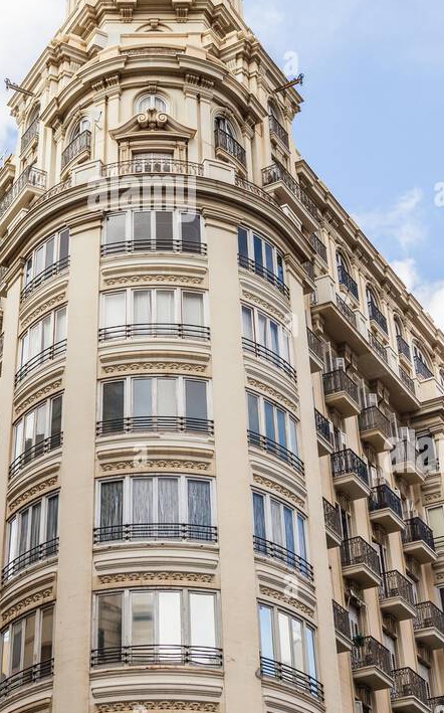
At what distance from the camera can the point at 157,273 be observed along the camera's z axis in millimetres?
39957

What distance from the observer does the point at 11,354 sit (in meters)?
41.7

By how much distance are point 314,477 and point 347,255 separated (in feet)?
51.4

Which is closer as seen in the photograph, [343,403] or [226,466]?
[226,466]

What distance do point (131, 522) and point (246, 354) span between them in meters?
6.59

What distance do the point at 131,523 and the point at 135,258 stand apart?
8615mm

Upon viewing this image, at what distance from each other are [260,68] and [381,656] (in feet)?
70.7

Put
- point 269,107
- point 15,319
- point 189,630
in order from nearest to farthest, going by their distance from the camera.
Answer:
point 189,630
point 15,319
point 269,107

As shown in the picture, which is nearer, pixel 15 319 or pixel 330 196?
pixel 15 319

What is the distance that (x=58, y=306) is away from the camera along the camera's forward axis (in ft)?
133

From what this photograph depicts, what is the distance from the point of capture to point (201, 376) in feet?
125

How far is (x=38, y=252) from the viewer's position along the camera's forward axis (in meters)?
42.7

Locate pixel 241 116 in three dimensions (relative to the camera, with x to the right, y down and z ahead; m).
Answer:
(0.69, -8.24, 46.85)

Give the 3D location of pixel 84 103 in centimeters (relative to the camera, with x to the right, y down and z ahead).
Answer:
(-462, -854, 4582)

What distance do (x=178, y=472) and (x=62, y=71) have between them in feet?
62.0

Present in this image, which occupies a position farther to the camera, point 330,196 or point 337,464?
point 330,196

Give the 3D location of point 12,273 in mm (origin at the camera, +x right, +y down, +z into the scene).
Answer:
(-6701, -2655, 43676)

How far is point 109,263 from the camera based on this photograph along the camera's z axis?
132 ft

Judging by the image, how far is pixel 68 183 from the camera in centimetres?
4358

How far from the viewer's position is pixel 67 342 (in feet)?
129

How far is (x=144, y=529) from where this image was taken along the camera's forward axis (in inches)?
1386

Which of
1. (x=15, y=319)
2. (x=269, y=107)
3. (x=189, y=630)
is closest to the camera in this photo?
(x=189, y=630)

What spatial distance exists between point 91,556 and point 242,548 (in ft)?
12.6
